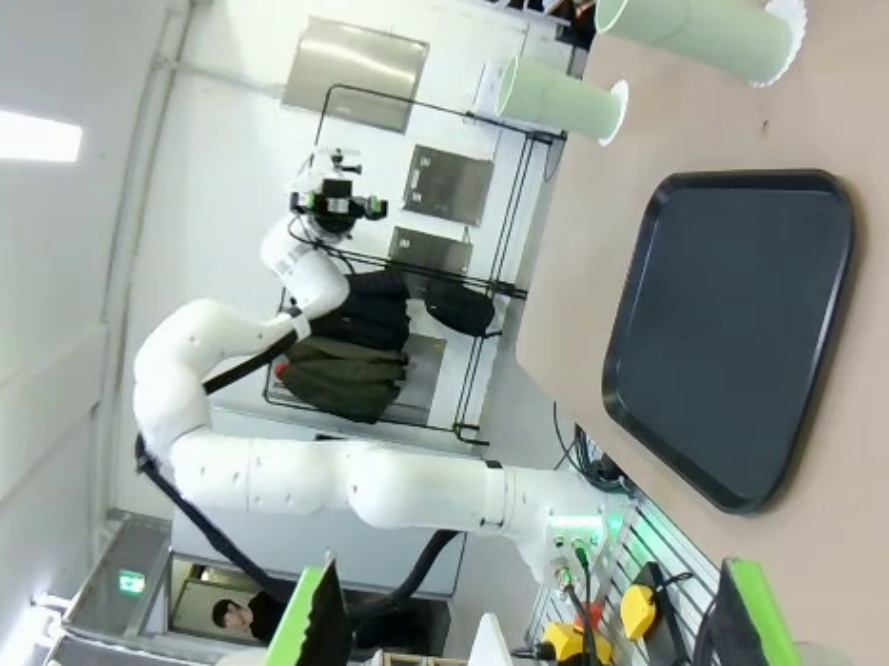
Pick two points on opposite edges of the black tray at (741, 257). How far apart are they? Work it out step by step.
True size ≈ 26.4 cm
Edges: (684, 476), (765, 172)
Size in pixels = sqrt((765 - 684)^2 + (476 - 172)^2) = 315 px
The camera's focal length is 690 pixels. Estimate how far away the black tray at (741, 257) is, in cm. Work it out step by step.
Distance from the camera = focal length * true size / size in pixels = 690 * 26.4 / 315 = 57.8 cm
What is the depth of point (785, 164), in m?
0.516
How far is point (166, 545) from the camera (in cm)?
443.2
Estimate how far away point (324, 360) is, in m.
4.026
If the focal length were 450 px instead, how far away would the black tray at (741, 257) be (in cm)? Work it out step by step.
Distance from the camera = focal length * true size / size in pixels = 450 * 26.4 / 315 = 37.7 cm
